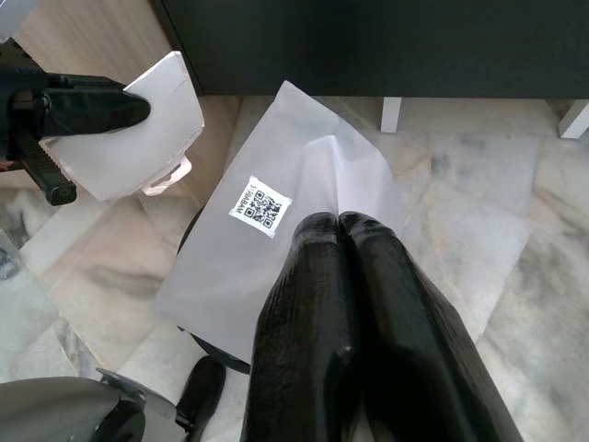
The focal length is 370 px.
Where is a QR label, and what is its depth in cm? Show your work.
Pixel: (275, 212)
Endpoints: (241, 195), (281, 217)
Size in the image = √((281 - 241)² + (217 - 195)²) = 46 px
Real size ≈ 1.6 cm
Distance from the camera = focal length · real size / size in the image = 370 · 1.6 / 46 = 12.9 cm
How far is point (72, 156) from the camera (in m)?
0.23
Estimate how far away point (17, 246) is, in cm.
91.8
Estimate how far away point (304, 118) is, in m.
0.14
